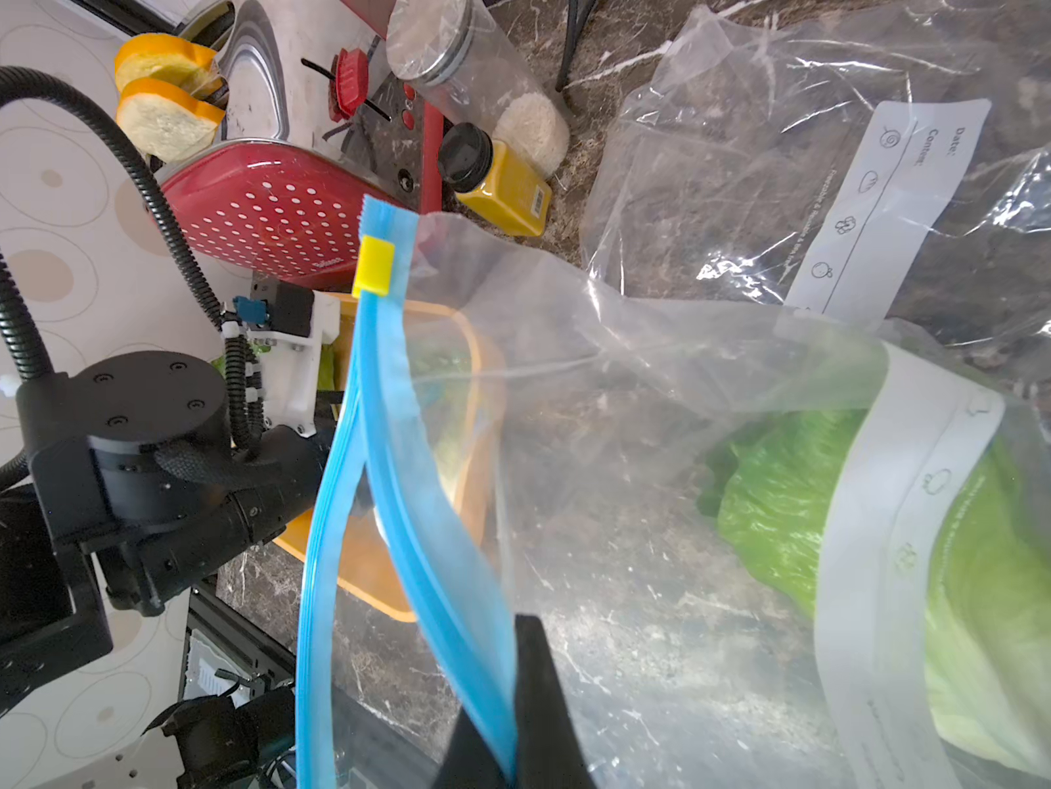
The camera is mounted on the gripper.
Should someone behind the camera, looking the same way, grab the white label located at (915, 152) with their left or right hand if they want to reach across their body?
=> Left
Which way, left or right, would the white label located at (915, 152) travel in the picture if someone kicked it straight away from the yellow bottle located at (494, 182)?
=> Right
